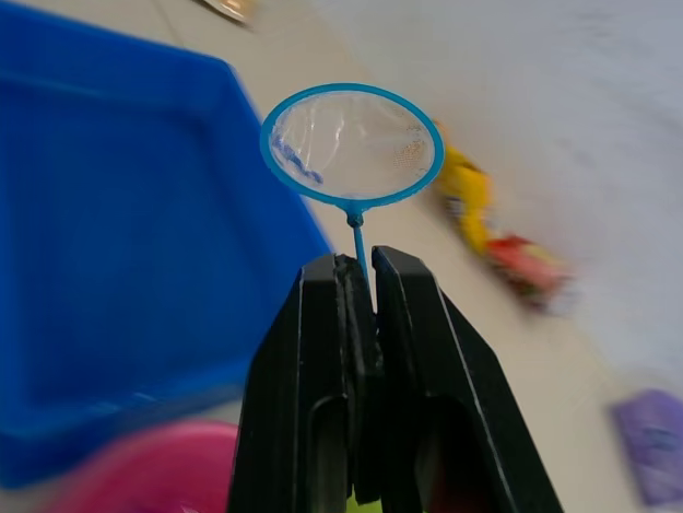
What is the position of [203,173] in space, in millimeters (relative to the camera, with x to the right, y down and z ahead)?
(-114, -69, 353)

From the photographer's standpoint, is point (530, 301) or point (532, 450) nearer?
point (532, 450)

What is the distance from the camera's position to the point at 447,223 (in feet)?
1.784

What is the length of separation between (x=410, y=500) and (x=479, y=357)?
0.078 feet

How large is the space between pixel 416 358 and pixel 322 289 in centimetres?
2.0

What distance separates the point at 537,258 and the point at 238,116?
0.429m

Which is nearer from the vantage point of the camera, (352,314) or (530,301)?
(352,314)

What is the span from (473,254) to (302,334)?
49.5 cm

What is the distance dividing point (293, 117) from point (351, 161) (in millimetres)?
30

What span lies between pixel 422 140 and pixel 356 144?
2.7cm

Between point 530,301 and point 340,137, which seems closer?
point 340,137

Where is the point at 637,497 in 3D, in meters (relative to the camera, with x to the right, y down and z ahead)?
(0.281, 0.228, 0.404)

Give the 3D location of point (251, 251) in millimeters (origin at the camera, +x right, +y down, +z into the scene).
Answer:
(-68, -4, 325)

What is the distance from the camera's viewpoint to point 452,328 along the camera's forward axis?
6.7cm

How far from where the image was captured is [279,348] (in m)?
0.065

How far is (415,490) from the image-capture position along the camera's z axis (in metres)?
0.064

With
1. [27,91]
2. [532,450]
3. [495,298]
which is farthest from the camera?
[495,298]

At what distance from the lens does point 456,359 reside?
0.204 feet

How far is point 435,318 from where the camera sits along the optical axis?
0.067m

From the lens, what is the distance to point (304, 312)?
0.068m

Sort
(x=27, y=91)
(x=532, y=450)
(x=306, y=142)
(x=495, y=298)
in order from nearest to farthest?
(x=532, y=450)
(x=306, y=142)
(x=27, y=91)
(x=495, y=298)

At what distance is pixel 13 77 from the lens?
30.1cm

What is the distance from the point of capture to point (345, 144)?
175mm
